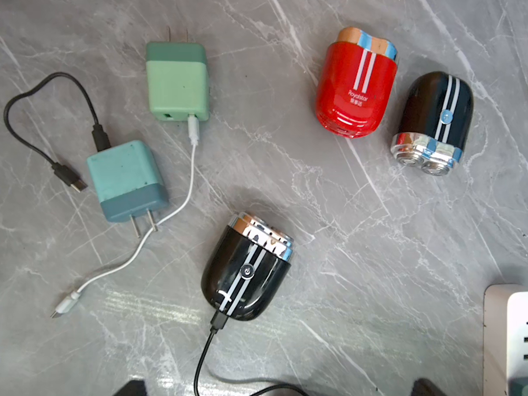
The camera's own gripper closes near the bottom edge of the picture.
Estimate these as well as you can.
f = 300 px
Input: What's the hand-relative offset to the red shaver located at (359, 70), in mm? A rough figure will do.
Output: right by 58 millimeters, up by 87 millimeters, forward by 182 millimeters
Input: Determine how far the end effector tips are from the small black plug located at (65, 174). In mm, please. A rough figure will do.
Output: about 219 millimeters
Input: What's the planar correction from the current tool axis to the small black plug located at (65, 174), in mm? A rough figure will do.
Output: left by 158 millimeters, up by 22 millimeters
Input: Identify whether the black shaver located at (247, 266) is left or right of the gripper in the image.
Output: left
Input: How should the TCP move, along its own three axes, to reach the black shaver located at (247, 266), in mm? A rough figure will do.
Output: left by 24 millimeters, down by 30 millimeters, forward by 115 millimeters
